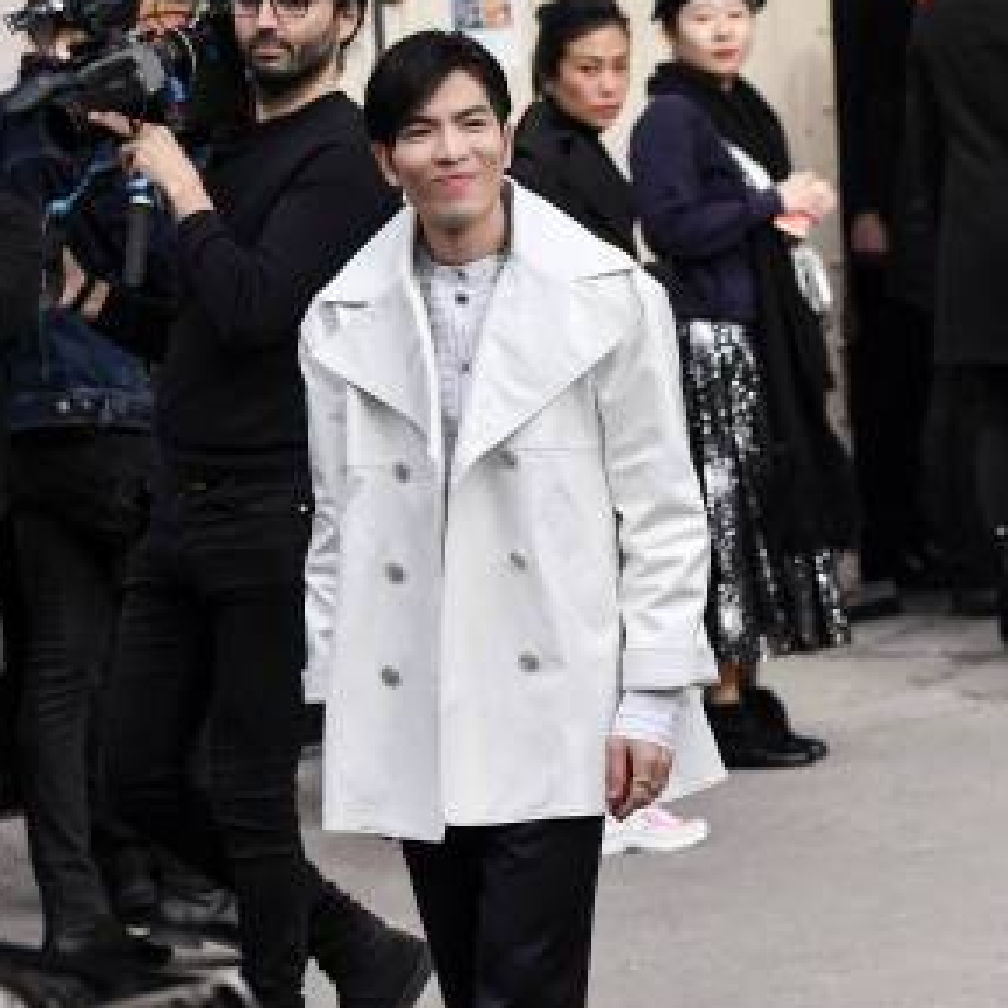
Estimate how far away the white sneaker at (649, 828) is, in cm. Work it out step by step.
Edges: (604, 832), (709, 827)
Physical size across the view ≈ 23.9 cm
Size in the image = √((709 − 604)² + (832 − 827)²) = 105 px
Focal length ≈ 4610 px
Distance from the camera = focal length × physical size / size in the image = 4610 × 23.9 / 105 = 1049.3 cm
